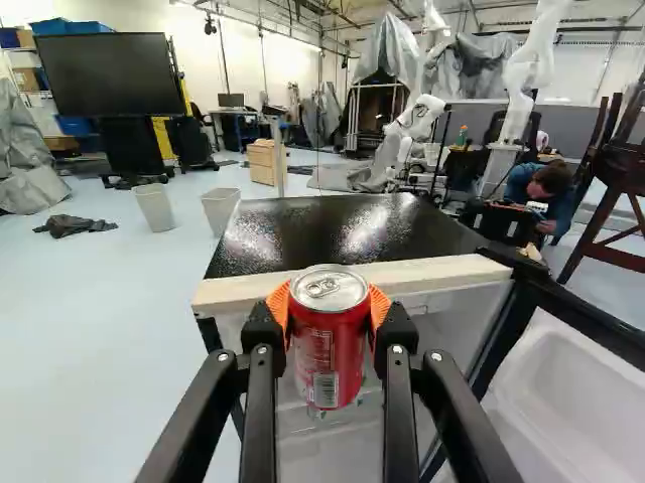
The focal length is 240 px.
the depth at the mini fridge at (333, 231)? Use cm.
45.5

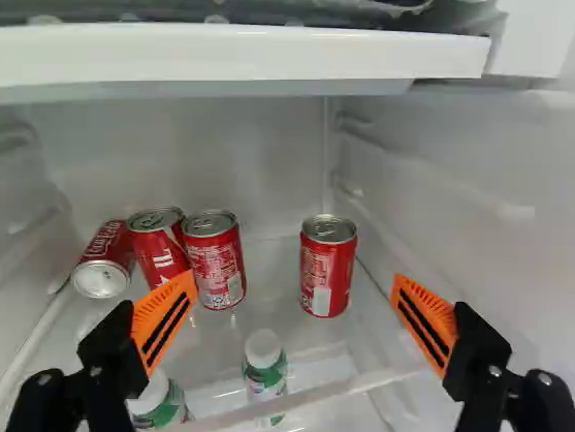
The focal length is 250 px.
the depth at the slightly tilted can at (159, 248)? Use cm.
25.6

